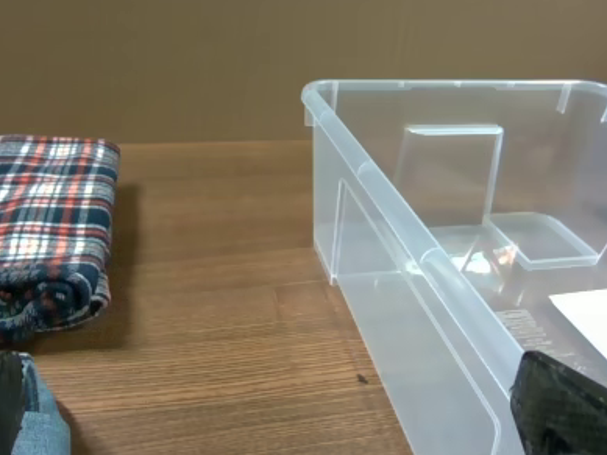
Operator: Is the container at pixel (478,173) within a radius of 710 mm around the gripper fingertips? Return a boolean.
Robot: True
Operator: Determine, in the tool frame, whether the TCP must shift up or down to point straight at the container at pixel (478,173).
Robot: Down
